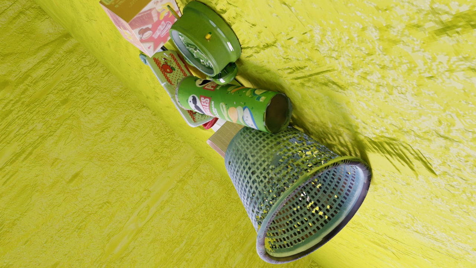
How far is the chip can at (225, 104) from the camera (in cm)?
62.3
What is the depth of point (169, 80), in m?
0.752
